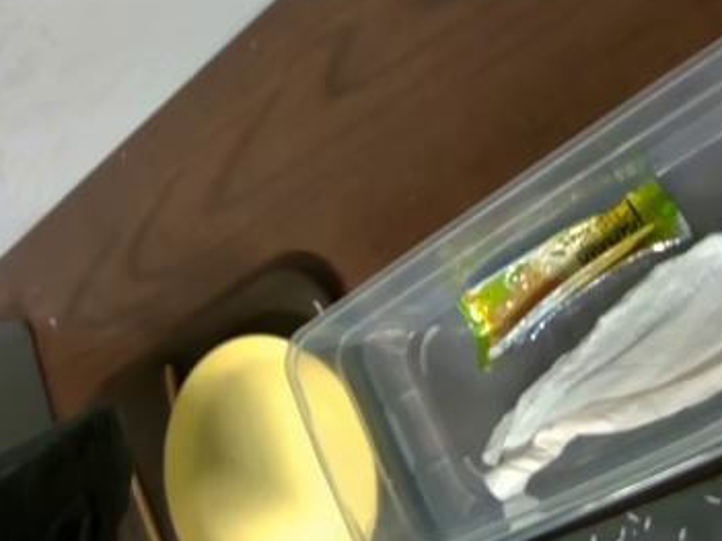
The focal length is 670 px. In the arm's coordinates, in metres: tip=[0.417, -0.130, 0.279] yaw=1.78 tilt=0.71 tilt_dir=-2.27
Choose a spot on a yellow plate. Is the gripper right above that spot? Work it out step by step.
Yellow plate: at (254, 509)
Going straight down, the gripper lands at: (700, 347)
Error right in the picture ≈ -0.307 m
Error up in the picture ≈ -0.128 m
Picture right, in the arm's axes = (cos(yaw), sin(yaw)) = (cos(1.78), sin(1.78)) = (-0.208, 0.978)
Picture up, in the arm's axes = (-sin(yaw), cos(yaw)) = (-0.978, -0.208)
Move = error right × picture right + error up × picture up = -0.307 × (-0.208, 0.978) + (-0.128) × (-0.978, -0.208) = (0.189, -0.274) m
Goal = tip + move = (0.417, -0.130) + (0.189, -0.274) = (0.606, -0.404) m
Length of the move = √(0.189² + (-0.274)²) = 0.333 m
Lined up (within 0.02 m)? 0.333 ≥ 0.02, so no
